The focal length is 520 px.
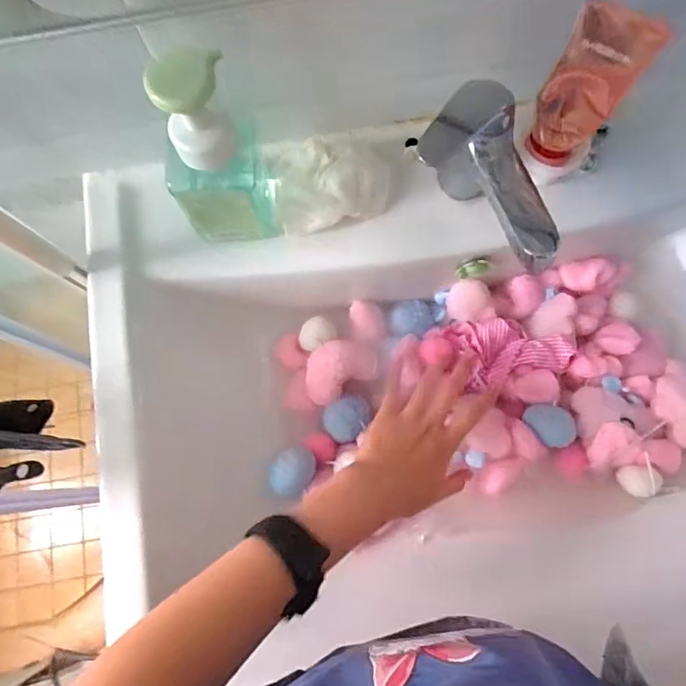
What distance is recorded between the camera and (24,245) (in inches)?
16.48

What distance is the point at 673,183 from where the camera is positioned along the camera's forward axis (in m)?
0.513

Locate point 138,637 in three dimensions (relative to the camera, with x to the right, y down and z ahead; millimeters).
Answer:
(-106, 153, 269)

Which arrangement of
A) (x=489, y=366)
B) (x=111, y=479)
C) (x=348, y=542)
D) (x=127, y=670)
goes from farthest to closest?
(x=489, y=366) > (x=111, y=479) > (x=348, y=542) > (x=127, y=670)

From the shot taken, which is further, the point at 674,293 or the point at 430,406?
the point at 674,293

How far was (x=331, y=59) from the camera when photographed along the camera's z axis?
0.448m

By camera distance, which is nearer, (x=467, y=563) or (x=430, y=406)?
(x=430, y=406)

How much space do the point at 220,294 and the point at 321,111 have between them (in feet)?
0.649

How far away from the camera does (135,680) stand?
0.264m

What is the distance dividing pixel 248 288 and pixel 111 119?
21.8cm

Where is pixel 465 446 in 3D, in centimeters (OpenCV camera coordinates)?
(12.3, 10.4, 52.0)

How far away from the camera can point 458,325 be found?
0.557 metres

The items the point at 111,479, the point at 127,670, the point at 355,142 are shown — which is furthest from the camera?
the point at 355,142

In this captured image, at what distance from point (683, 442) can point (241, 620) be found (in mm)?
442

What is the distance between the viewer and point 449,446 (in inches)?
17.04

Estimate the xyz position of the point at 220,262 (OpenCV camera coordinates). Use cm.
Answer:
(-12.4, -8.2, 52.5)

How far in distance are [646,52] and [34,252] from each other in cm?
48.2

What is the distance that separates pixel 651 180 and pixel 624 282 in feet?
0.353

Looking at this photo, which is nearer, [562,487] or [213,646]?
[213,646]

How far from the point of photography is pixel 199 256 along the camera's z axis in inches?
20.30

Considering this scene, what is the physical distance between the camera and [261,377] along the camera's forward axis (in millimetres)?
523

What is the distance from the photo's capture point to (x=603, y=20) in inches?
13.47

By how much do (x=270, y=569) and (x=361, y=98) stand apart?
1.303ft
